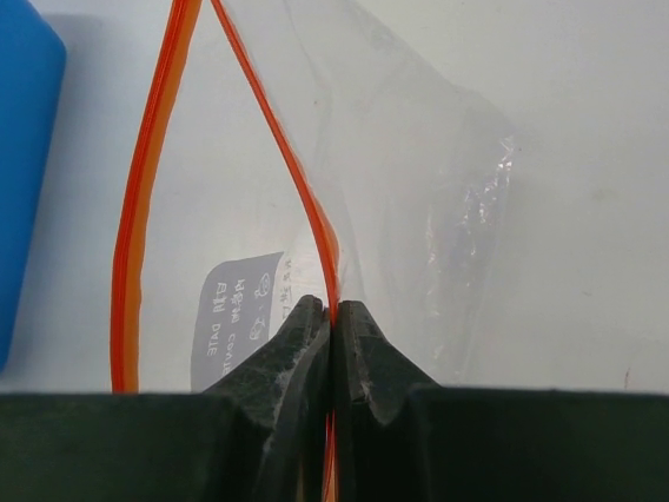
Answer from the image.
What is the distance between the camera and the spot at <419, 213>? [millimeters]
422 mm
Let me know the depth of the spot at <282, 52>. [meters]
0.467 m
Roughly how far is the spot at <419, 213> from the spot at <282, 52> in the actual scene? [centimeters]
19.9 cm
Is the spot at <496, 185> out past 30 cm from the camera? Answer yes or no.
yes
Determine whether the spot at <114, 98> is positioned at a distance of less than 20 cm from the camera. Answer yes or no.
no
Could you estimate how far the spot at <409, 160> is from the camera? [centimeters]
43.1 cm
